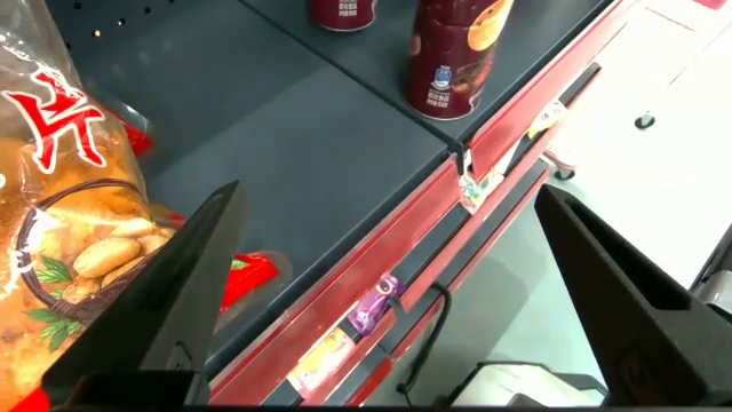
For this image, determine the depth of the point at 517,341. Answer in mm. Somewhere near 1134 millimeters.
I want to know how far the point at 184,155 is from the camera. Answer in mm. Close to 286 millimeters.
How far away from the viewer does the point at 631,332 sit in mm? I'd estimate 89 millimeters.
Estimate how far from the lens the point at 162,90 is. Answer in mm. Around 319 millimeters.
